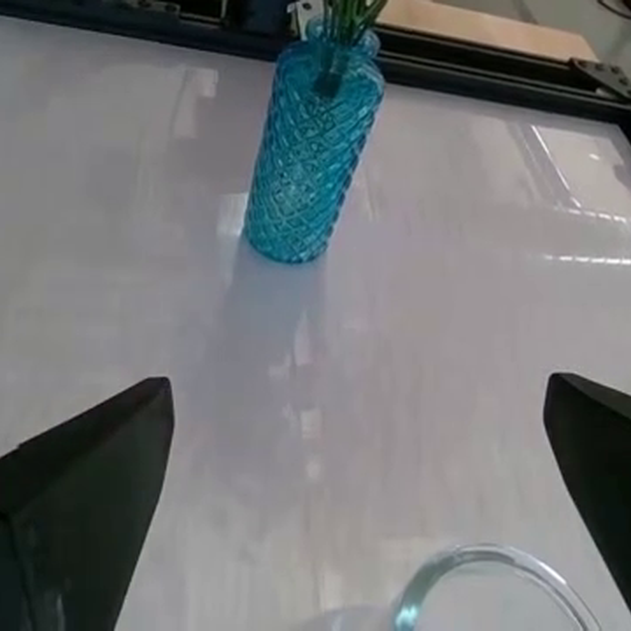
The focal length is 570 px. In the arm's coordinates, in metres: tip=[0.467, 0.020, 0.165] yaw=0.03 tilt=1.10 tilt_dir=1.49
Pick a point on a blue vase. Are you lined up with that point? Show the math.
Blue vase: at (328, 85)
Where the gripper would land if lowered vertically: (241, 621)
Error right in the image ≈ 0.011 m
Error up in the image ≈ 0.207 m
Image right, in the arm's axes = (cos(yaw), sin(yaw)) = (cos(0.03), sin(0.03)) = (1.000, 0.030)
Image up, in the arm's axes = (-sin(yaw), cos(yaw)) = (-0.030, 1.000)
Move = error right × image right + error up × image up = 0.011 × (1.000, 0.030) + 0.207 × (-0.030, 1.000) = (0.005, 0.207) m
Goal = tip + move = (0.467, 0.020) + (0.005, 0.207) = (0.472, 0.227) m
Distance to move = √(0.005² + 0.207²) = 0.207 m
Lined up (within 0.02 m)? 0.207 ≥ 0.02, so no
